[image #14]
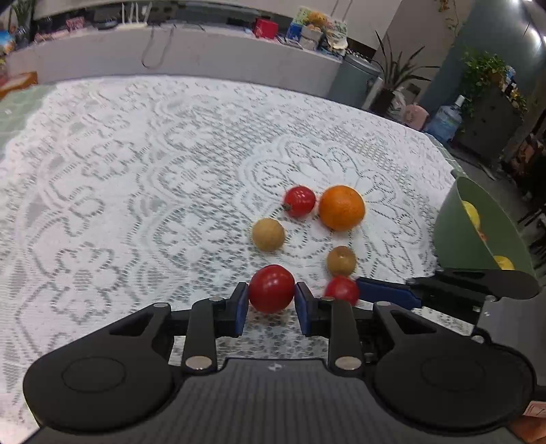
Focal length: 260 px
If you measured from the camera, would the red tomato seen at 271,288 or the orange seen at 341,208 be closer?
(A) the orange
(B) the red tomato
B
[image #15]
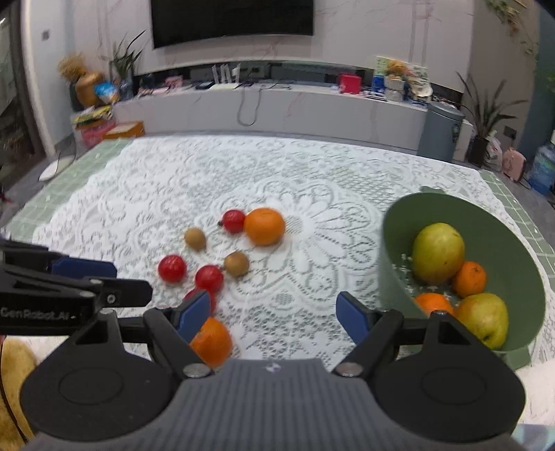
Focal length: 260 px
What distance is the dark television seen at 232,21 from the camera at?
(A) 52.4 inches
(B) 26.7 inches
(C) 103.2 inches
A
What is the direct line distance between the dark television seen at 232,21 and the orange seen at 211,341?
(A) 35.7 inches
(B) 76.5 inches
B
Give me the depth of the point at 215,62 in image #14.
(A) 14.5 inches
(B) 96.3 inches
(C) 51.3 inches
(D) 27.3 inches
C
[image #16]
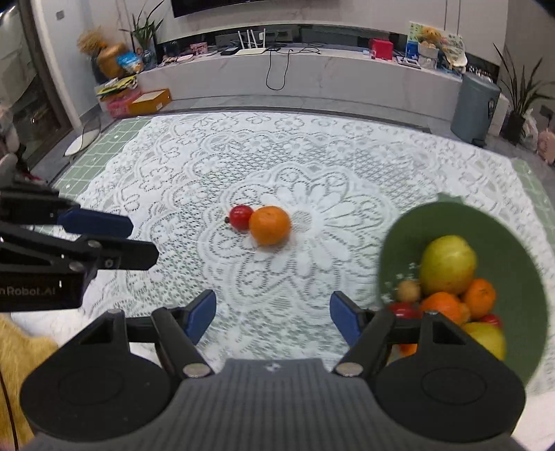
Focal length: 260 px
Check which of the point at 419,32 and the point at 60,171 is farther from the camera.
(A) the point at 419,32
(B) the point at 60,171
B
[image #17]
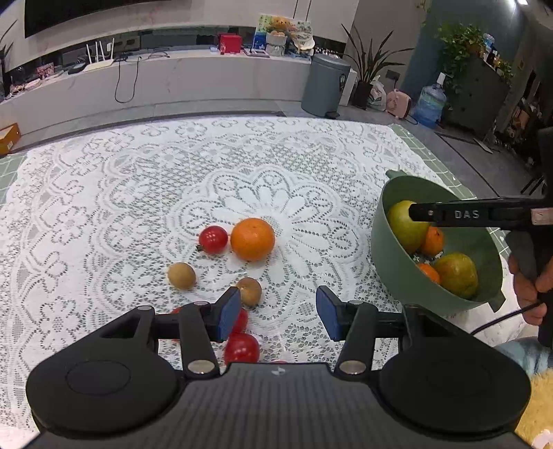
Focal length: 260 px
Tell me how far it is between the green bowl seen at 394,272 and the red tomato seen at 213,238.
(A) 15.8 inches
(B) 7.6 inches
B
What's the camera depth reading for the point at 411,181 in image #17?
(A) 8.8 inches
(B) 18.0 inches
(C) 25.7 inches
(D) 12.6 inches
D
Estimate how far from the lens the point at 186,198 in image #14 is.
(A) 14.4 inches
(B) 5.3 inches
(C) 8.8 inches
C
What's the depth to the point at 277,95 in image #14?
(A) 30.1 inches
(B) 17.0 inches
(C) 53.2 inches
B
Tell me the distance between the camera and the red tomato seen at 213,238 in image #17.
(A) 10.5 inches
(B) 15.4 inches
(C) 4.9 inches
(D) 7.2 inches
A
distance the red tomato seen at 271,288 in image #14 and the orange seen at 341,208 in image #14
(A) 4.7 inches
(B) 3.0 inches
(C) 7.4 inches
A
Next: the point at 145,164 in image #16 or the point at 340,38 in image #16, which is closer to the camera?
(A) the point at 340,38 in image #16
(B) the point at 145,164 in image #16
B
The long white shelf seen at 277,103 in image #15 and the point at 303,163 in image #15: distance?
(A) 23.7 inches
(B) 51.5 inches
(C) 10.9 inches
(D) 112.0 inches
B
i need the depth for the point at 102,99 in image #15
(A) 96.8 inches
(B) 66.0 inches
B
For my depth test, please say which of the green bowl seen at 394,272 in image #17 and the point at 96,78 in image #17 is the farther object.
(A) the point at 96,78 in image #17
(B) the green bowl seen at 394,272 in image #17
A
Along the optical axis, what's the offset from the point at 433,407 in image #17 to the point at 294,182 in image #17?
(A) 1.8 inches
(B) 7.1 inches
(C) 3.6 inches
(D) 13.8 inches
D
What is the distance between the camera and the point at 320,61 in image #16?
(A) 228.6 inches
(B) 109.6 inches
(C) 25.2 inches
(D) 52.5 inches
D
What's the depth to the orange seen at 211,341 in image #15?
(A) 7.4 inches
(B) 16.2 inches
A
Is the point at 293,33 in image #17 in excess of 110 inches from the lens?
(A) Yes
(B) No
B
